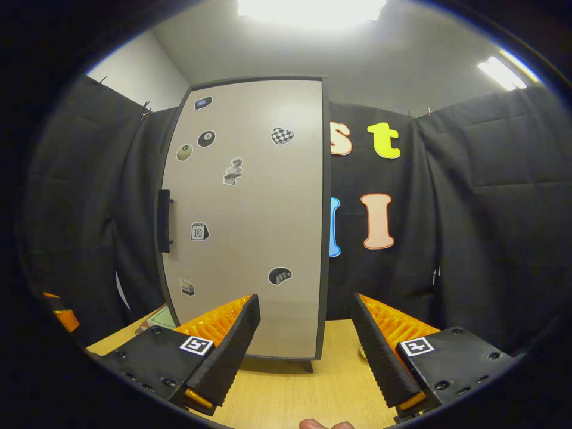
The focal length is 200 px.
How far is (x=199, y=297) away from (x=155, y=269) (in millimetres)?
715

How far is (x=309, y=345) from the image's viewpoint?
0.362 metres

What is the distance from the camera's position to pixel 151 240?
0.829m

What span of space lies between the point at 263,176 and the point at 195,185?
0.477ft

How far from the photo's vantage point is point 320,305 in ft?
1.162

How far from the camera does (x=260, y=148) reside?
0.356 metres

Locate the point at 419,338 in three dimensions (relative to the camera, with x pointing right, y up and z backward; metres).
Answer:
(0.061, -0.067, -0.054)

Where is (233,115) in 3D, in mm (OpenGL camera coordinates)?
(-122, 249, -360)

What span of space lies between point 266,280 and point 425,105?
1.328m

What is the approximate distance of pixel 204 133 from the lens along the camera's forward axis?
363 mm

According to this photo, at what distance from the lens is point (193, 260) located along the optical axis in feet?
1.188

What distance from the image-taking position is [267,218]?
0.356 metres

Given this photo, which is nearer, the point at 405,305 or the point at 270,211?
the point at 270,211

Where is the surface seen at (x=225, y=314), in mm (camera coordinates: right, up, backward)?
(-43, -76, -107)

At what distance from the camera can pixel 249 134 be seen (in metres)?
0.358

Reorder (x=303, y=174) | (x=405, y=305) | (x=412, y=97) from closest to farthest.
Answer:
(x=303, y=174)
(x=405, y=305)
(x=412, y=97)

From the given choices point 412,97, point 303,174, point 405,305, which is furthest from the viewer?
point 412,97

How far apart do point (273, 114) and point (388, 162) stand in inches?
32.41

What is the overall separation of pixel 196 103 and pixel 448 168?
0.975 m

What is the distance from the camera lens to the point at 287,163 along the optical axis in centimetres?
35.3

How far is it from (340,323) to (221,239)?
664 millimetres

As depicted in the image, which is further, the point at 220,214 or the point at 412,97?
the point at 412,97
